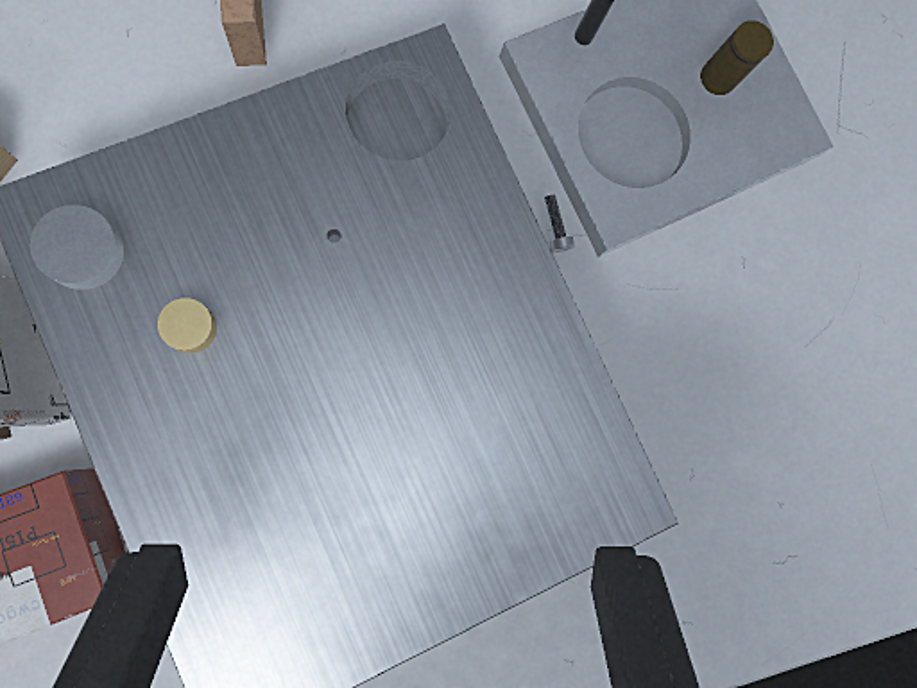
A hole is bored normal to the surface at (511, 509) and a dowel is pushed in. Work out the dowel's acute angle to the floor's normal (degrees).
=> 0
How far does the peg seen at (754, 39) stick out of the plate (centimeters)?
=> 3.2
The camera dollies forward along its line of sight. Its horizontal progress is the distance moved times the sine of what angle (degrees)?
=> 10
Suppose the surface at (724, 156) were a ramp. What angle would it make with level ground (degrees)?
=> 0
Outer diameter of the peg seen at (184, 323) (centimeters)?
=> 1.6
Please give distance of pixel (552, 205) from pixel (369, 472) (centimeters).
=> 14.8
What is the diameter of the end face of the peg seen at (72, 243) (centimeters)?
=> 2.4
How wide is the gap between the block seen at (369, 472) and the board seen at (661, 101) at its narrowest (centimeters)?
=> 3.9
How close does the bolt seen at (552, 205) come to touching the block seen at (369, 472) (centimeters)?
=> 2.2
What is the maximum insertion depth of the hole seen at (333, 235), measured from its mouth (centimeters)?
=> 0.7
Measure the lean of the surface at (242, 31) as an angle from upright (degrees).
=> 0
